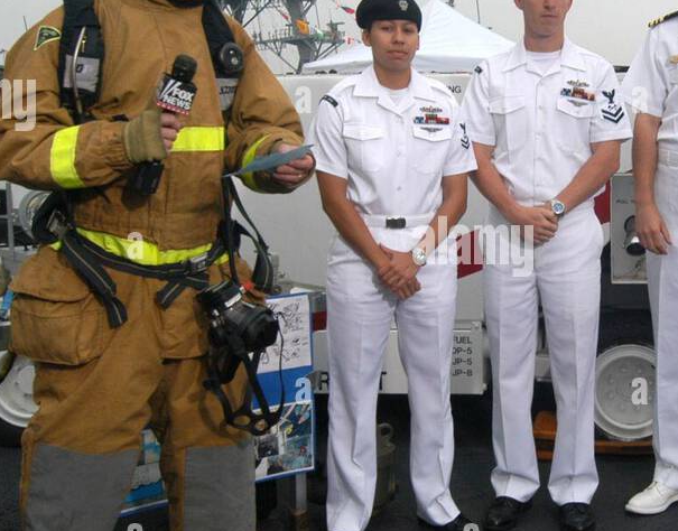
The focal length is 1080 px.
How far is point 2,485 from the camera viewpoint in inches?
192

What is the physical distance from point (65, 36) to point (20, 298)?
27.9 inches

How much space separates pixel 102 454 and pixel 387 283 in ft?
4.05

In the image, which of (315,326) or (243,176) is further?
(315,326)

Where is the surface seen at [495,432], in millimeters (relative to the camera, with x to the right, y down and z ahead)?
(616, 660, 4187)

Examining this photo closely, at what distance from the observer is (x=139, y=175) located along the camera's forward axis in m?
2.95

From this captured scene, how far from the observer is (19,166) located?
9.33ft

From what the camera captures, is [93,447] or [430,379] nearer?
[93,447]

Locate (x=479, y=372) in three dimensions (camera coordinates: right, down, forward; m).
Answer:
(0.63, 0.48, 4.78)

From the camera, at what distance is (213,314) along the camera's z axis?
3.11 metres

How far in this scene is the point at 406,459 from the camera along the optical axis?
5036mm

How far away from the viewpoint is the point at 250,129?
10.7 ft

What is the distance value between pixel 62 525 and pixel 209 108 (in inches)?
47.8

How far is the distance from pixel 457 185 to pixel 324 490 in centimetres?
142

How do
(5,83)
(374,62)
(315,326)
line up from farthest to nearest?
1. (315,326)
2. (374,62)
3. (5,83)

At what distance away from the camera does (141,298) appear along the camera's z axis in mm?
3025

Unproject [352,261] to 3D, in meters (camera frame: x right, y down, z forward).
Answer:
(0.05, -0.01, 3.86)

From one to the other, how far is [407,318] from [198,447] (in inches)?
41.5

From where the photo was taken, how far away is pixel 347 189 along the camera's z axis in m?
3.88

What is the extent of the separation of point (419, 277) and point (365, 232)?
271mm

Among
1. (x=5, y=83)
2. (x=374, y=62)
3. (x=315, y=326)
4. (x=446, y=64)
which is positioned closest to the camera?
(x=5, y=83)

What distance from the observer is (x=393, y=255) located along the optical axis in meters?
3.78

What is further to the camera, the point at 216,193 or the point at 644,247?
the point at 644,247
